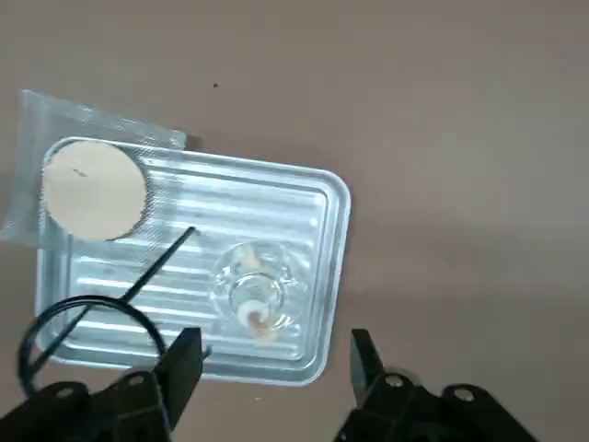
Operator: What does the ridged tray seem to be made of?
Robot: It seems to be made of shiny metal.
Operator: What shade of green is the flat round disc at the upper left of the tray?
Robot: It's pale beige, not green.
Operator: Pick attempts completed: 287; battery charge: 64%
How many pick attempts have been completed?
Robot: 287 pick attempts have been completed.
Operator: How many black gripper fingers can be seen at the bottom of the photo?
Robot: There are two black gripper fingers.
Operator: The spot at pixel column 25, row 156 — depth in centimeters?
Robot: Its depth is about 30.1 centimeters.
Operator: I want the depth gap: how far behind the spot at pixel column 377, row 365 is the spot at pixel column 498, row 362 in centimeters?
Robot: 23.5 centimeters.
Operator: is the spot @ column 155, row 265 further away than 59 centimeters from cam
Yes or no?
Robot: No
